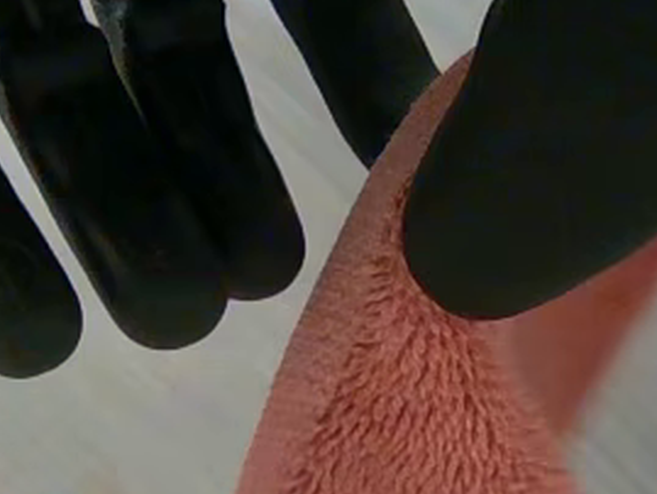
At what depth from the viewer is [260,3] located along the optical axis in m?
0.68

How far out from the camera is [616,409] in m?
0.59

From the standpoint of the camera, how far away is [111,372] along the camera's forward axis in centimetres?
58.5

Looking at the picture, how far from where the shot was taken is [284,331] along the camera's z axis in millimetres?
598

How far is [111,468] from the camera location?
0.56 metres

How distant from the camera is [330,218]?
625mm
